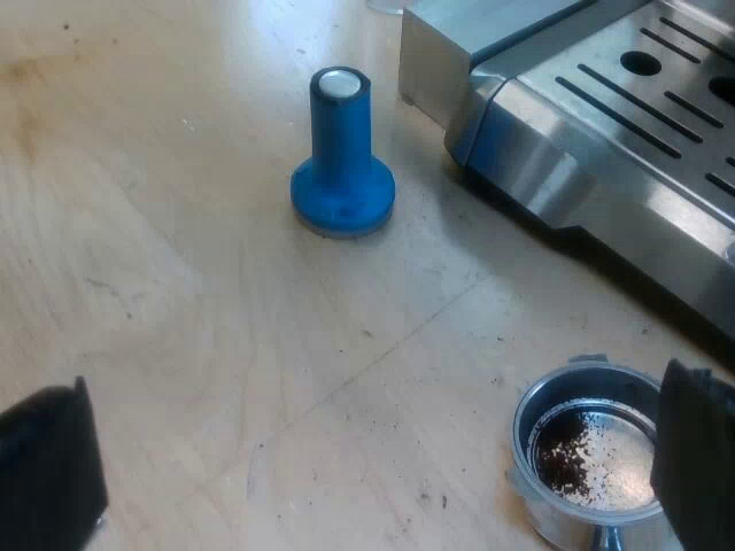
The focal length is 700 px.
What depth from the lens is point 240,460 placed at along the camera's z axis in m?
0.264

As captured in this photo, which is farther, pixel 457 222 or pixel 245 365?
pixel 457 222

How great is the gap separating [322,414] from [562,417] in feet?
0.299

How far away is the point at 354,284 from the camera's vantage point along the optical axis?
0.317 m

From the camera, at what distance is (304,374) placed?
0.287 metres

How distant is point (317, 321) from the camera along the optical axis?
0.304 m

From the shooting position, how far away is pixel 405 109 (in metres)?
0.394

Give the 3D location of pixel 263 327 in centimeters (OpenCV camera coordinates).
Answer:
(-4.9, 1.7, 30.1)

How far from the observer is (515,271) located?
0.323 m

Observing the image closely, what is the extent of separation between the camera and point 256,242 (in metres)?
0.330

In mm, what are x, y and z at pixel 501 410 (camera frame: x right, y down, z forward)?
(49, 49, 279)

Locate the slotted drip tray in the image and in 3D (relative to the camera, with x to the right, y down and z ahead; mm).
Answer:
(678, 92), at (134, -87, 315)

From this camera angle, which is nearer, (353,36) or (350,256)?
(350,256)

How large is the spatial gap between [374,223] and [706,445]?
0.250 m

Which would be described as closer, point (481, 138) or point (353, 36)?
point (481, 138)

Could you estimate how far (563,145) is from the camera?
0.981 feet

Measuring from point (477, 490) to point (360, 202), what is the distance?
138 mm

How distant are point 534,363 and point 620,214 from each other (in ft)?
0.232
